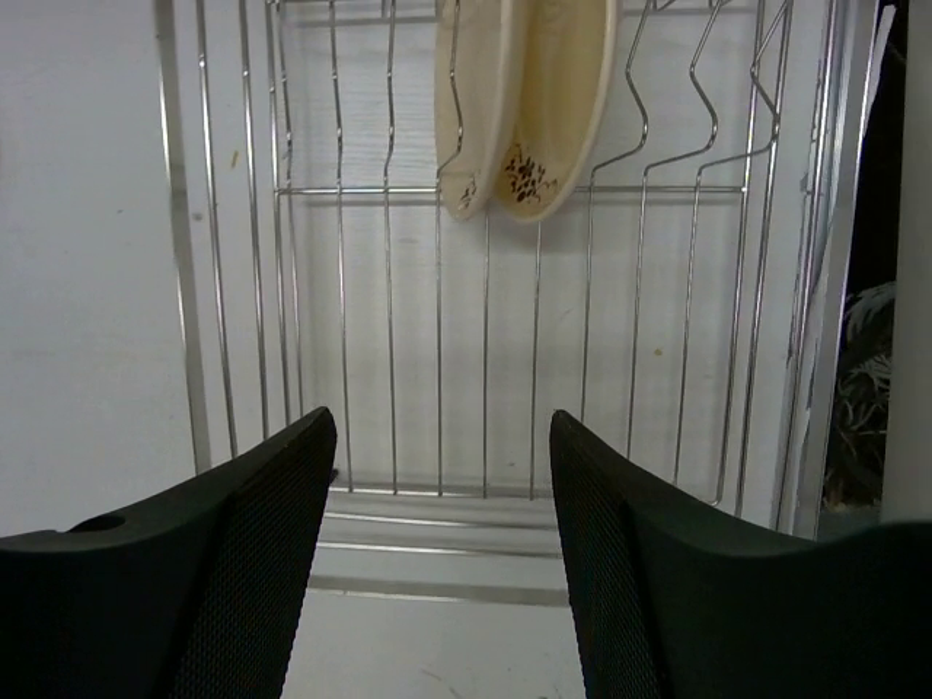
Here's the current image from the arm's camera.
Q: Does a forward move of 100 millimeters take the gripper's fingertips past the cream plate at <492, 25>?
(A) No (B) Yes
A: (A)
Q: Going by the image alone, is the dish rack at <645, 312> on the right or the left of the cream plate at <492, 25>?
(A) left (B) right
A: (B)
Q: Vertically in the frame, which direction is the cream plate at <492, 25> from the dish rack at <645, 312>: down or up?
(A) up (B) down
A: (A)
